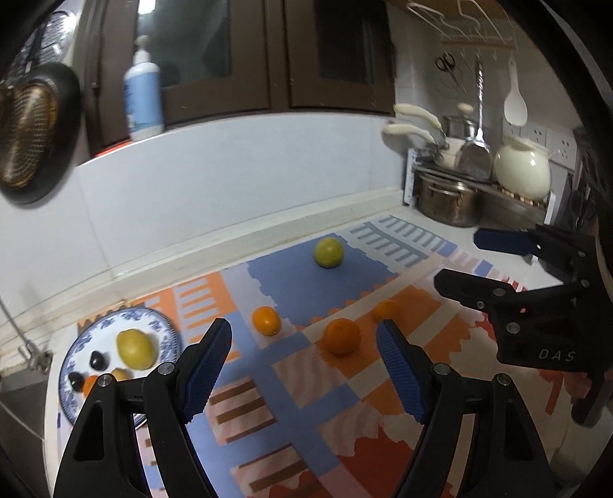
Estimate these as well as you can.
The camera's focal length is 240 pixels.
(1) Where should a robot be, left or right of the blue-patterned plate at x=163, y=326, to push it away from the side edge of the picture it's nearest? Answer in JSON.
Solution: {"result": "left"}
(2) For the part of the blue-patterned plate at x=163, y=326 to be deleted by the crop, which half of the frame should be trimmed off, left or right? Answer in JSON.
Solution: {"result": "left"}
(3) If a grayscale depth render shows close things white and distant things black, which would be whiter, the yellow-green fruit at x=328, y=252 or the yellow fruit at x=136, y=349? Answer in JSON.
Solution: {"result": "the yellow fruit"}
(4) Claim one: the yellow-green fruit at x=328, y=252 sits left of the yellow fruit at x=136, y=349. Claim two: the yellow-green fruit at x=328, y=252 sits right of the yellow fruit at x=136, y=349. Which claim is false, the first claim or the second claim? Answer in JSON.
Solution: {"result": "the first claim"}
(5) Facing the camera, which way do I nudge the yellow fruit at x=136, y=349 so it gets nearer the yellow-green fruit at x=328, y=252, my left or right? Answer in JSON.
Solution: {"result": "left"}
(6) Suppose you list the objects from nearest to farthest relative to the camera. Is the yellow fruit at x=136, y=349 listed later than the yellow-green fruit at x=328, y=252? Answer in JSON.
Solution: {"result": "no"}
